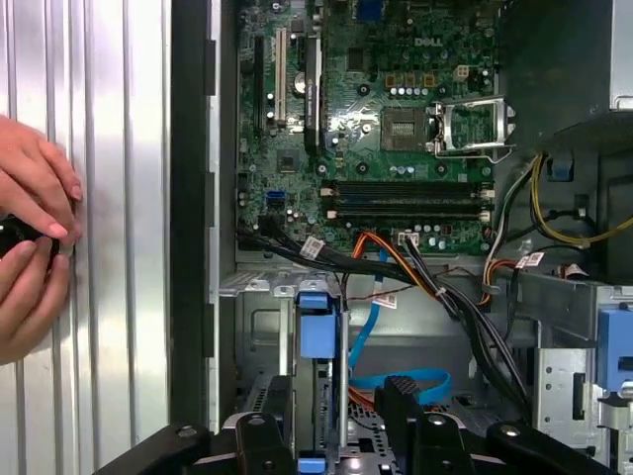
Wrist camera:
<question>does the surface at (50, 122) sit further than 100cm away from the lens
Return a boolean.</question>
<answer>false</answer>
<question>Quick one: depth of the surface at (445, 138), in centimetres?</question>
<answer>36.7cm</answer>
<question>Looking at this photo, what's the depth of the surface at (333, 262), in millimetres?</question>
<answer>313mm</answer>
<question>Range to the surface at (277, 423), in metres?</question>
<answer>0.109m</answer>
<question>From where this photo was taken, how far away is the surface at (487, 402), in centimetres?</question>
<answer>38.5cm</answer>
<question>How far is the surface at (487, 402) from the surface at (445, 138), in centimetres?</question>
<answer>26.1cm</answer>
